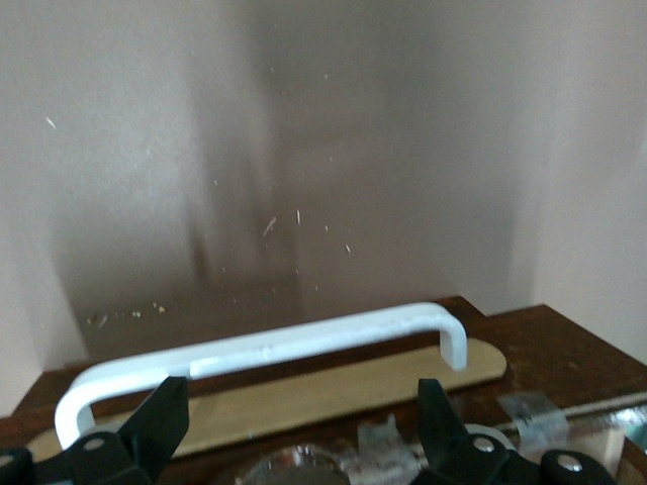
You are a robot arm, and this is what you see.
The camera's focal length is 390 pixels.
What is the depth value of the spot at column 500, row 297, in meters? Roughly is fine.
About 0.37 meters.
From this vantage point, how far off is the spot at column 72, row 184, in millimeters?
About 256 millimeters.
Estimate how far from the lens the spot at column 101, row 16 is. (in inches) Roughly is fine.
About 9 inches.
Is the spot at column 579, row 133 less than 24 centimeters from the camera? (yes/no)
No.
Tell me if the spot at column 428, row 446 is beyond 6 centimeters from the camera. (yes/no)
Yes.
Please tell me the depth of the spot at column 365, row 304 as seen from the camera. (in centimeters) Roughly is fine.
About 34 centimeters.
